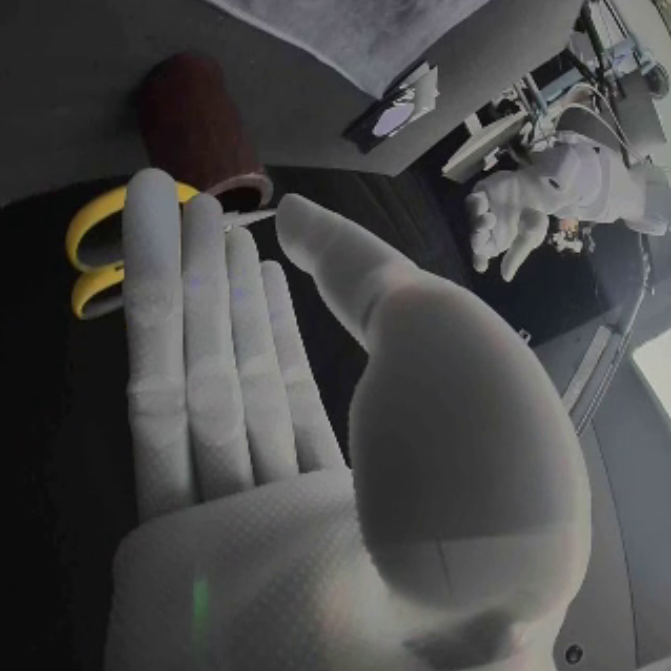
### How far off is pixel (308, 99) from whoever took this picture?
a) 0.10 metres
b) 0.06 metres
c) 0.18 metres
d) 0.31 metres
d

### Guess how far pixel (478, 89) is from the lens.
a) 0.50 metres
b) 0.86 metres
c) 0.29 metres
d) 1.49 metres
a

### What distance is pixel (524, 280) from the camera at?
a) 1.30 metres
b) 2.35 metres
b

### How far apart, point to point, are pixel (478, 89) and pixel (547, 350)?
a) 4.73 metres
b) 8.76 metres
c) 16.21 metres
d) 2.56 metres
d

### Tell me the distance from the viewpoint to pixel (547, 350).
a) 15.32 metres
b) 2.28 metres
c) 8.12 metres
d) 4.30 metres
b

### dist pixel (308, 99) to pixel (392, 215)?
a) 1.35 metres
b) 0.62 metres
a

